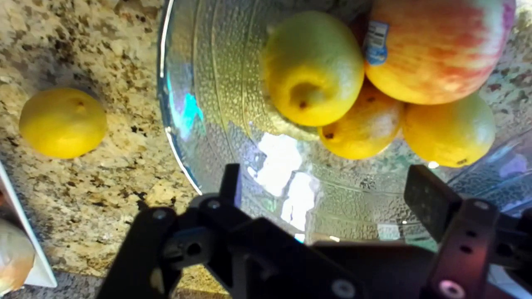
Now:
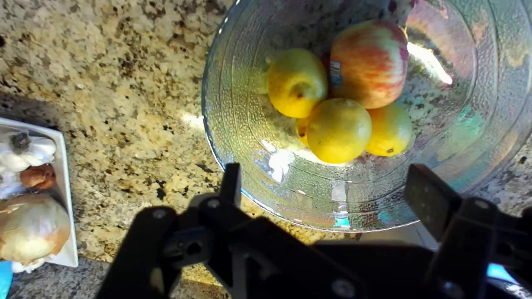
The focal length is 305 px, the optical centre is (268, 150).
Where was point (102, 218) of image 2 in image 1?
[77, 234]
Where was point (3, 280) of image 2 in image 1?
out of view
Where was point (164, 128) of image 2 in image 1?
[133, 129]
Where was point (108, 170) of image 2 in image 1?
[70, 182]
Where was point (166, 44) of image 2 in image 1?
[113, 11]
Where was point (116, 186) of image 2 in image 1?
[84, 199]
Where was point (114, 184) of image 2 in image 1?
[82, 198]
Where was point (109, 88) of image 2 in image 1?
[45, 80]
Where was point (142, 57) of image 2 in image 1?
[82, 33]
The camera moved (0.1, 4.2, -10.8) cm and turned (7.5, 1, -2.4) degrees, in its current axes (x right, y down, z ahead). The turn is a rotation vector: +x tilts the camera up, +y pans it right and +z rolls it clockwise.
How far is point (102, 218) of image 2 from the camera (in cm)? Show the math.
In image 1: (77, 234)
Lens distortion: small
With the camera's turn undone = (77, 234) rotated by (-7.5, -1, 2.4) degrees = (56, 271)
Parallax in y = 271 − 218 = 53 px
Pixels from centre = 271 − 150 = 121 px
Depth = (focal length × move down − pixels from centre × move ahead) / parallax = (305 × 4.2 − 121 × (-10.8)) / 53 = (1281 − (-1306.8)) / 53 = 2587.8 / 53 = 48.8 cm
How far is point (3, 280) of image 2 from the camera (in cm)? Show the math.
In image 1: out of view, so can't triangulate
Depth by eye ≈ 42.1 cm
